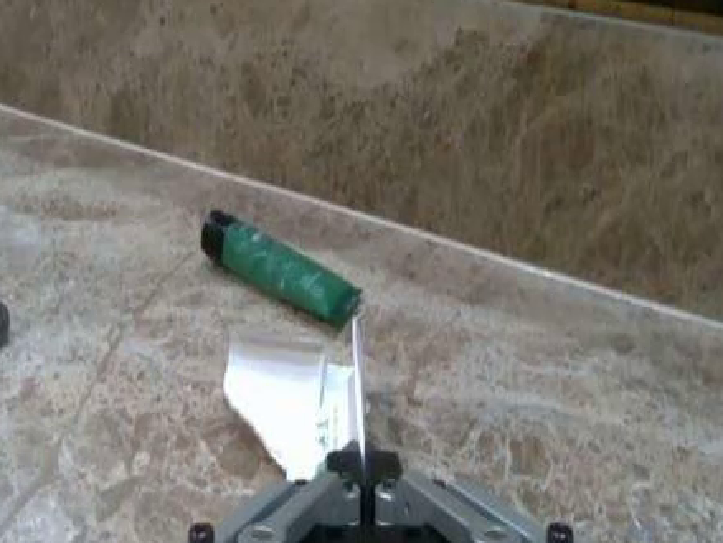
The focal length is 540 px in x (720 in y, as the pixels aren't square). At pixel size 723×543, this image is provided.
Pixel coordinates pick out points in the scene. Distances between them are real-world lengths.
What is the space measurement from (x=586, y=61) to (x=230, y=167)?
258mm

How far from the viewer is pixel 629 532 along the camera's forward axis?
23.5 cm

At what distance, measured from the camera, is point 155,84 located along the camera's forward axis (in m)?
0.417

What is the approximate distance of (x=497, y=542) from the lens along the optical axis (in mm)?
135

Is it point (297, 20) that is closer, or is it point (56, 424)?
point (56, 424)

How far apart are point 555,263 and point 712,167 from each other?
0.307ft

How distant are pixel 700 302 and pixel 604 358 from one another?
0.077 meters

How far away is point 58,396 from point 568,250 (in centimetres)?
30.6

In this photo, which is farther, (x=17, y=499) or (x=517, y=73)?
(x=517, y=73)

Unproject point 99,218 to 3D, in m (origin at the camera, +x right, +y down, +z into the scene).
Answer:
(-0.186, -0.028, 0.370)

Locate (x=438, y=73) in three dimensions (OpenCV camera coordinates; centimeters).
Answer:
(4.8, -9.3, 34.1)

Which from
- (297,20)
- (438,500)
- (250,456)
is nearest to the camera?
(438,500)

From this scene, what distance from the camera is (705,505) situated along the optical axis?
0.810 ft

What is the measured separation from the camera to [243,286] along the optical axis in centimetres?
33.0

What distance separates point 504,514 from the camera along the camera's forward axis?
14.9cm

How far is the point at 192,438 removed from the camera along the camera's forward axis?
24.9cm

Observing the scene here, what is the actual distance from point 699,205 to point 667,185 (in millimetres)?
19

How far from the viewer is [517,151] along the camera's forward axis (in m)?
0.341

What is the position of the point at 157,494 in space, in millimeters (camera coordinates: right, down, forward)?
(-90, 73, 227)

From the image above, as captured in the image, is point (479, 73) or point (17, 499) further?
point (479, 73)

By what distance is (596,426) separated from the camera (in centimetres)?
27.5

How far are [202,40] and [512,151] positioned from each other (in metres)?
0.228

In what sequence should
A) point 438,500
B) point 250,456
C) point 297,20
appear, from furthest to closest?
1. point 297,20
2. point 250,456
3. point 438,500
